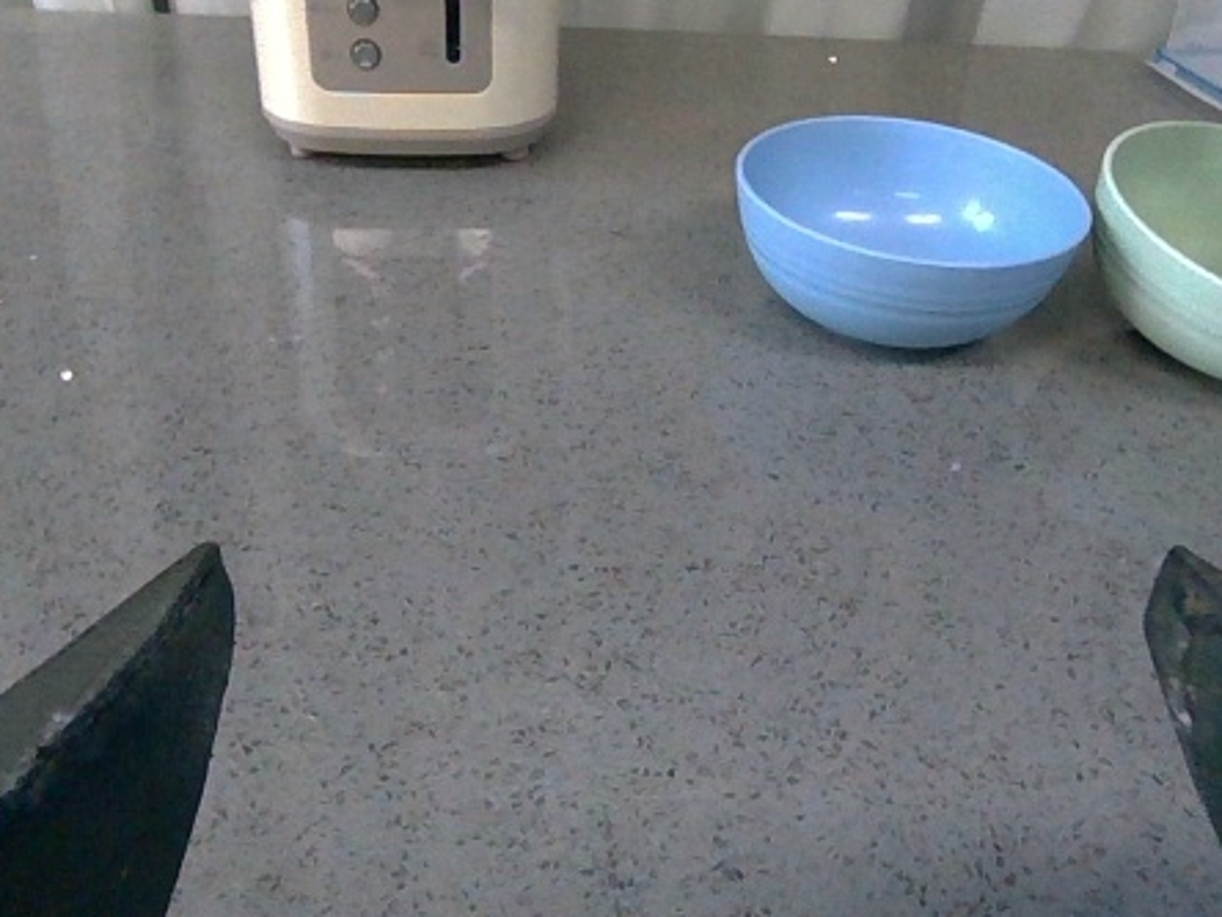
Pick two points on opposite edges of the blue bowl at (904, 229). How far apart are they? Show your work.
Actual span ≈ 11.9 cm
Edges: (737, 199), (1067, 265)
Apparent span = sqrt((1067 - 737)^2 + (265 - 199)^2) = 337 px
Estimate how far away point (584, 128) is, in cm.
61.6
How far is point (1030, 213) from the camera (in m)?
0.450
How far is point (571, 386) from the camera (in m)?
0.401
